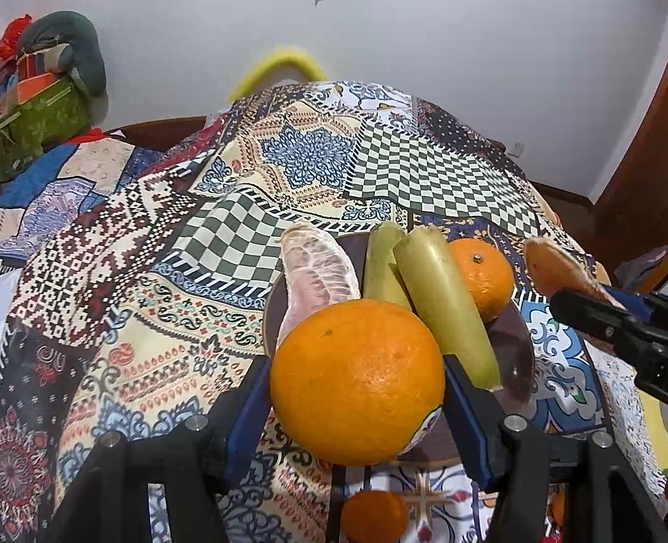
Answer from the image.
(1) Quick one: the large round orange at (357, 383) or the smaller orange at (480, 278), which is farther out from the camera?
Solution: smaller orange
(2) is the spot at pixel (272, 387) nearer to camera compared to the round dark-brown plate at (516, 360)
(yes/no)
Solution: yes
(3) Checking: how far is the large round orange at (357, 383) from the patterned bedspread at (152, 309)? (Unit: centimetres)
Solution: 16.2
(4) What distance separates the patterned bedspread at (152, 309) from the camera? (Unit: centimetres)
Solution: 18.4
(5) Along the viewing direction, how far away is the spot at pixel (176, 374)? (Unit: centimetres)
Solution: 16.5
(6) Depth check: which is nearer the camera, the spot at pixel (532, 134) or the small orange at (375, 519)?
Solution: small orange at (375, 519)
